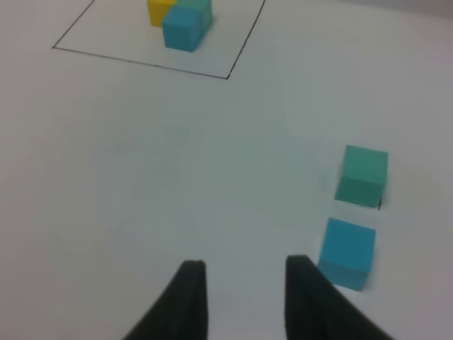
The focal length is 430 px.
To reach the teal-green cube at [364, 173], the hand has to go right.
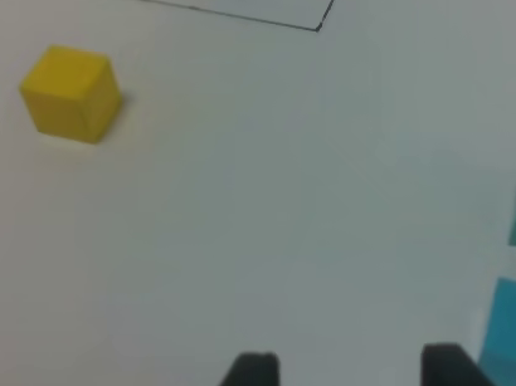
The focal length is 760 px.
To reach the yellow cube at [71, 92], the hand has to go left.
